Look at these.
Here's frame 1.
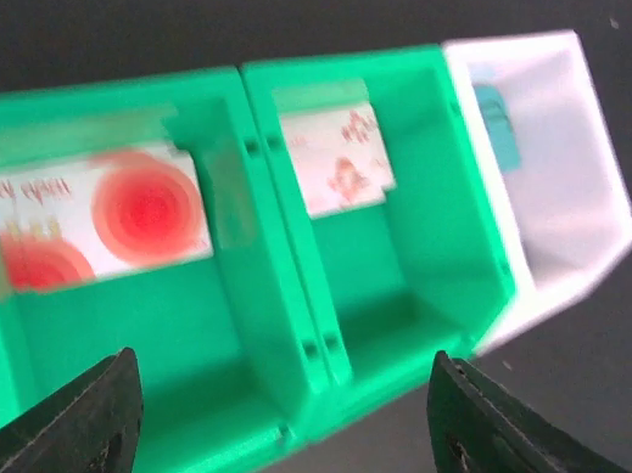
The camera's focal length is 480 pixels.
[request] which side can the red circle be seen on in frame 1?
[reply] Left.
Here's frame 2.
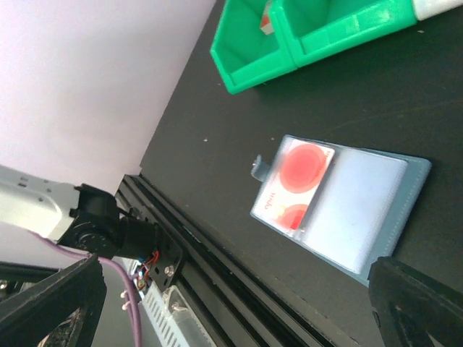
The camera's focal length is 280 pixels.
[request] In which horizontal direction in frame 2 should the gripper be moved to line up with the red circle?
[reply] Right.
